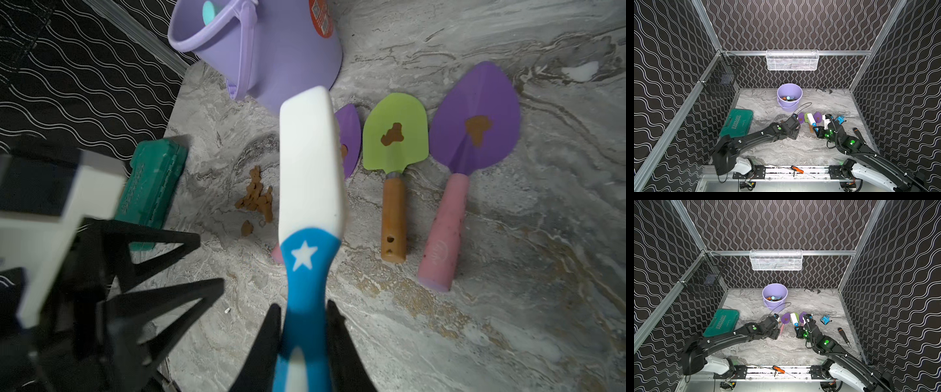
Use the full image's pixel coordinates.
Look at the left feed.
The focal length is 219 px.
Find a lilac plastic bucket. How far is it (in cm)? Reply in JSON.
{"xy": [288, 61], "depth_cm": 27.7}
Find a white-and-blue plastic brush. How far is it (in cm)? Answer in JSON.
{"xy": [309, 162], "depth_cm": 11.4}
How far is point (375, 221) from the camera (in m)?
0.254
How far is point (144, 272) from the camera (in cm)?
21.7
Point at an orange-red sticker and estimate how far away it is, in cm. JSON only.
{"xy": [322, 17], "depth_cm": 28.0}
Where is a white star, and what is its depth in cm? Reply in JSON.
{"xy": [303, 254], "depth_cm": 9.2}
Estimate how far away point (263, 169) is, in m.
0.379
